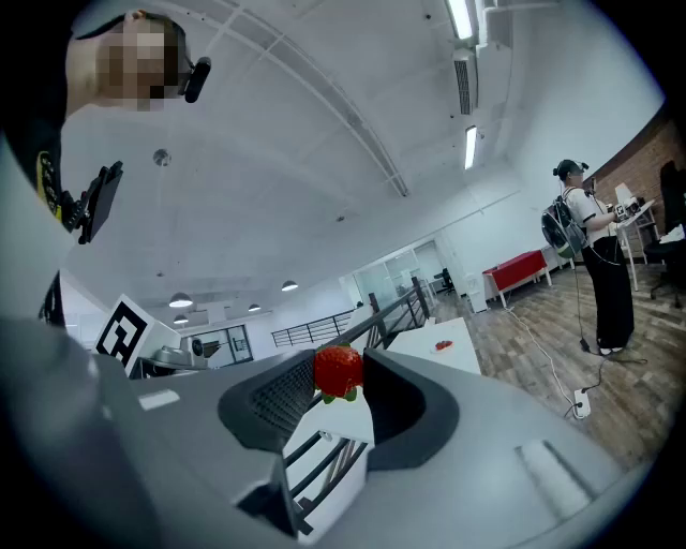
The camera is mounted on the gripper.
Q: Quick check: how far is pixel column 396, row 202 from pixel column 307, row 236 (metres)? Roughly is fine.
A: Around 2.86 m, point to point.
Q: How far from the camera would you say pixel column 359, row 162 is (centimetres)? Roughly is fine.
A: Roughly 281 cm.
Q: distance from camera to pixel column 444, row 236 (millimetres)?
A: Close to 3731 mm.
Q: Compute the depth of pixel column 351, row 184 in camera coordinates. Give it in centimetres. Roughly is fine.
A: Roughly 343 cm.
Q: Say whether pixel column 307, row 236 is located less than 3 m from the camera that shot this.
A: Nope.
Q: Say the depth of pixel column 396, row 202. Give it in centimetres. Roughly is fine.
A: Looks like 429 cm.
